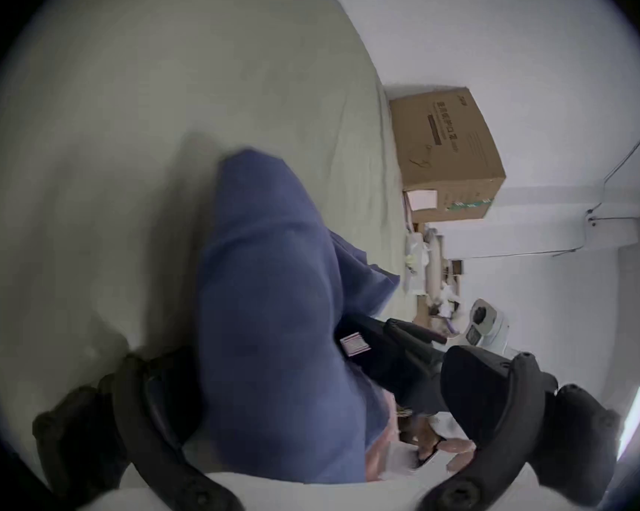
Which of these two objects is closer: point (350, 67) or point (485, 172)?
point (350, 67)

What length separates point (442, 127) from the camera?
0.78m

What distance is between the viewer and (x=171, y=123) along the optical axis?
6.8cm

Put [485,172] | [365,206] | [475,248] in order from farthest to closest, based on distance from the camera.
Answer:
[475,248] → [485,172] → [365,206]

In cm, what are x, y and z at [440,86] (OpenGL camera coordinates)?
(64.4, 91.6, -77.0)

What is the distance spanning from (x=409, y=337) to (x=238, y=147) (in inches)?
6.73

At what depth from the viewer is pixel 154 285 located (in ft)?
0.21

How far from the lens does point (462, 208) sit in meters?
0.96

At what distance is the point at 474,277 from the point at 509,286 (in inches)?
26.54

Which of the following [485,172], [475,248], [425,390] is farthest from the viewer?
[475,248]

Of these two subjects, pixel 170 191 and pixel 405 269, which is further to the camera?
pixel 405 269

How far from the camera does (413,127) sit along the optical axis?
856 millimetres

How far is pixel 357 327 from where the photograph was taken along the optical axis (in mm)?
157

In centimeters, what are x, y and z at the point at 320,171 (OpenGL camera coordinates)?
(0.0, 7.8, -18.6)

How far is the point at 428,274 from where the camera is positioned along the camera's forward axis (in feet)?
4.10

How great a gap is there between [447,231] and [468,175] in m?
2.58

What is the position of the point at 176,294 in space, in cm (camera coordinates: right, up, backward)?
(-5.9, -1.6, -7.4)

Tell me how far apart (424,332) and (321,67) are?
32.9 cm

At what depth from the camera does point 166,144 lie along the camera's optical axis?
0.222 ft

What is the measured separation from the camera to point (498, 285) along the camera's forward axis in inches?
101.99

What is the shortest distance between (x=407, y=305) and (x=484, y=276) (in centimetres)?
306.0

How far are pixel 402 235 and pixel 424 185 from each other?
0.30 meters
